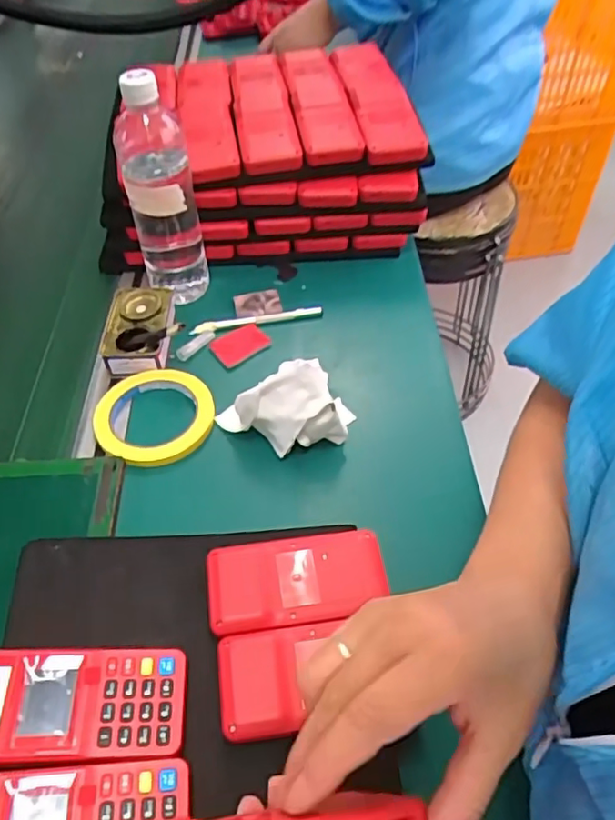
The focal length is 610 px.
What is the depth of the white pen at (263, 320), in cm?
62.9
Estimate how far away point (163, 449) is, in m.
0.538
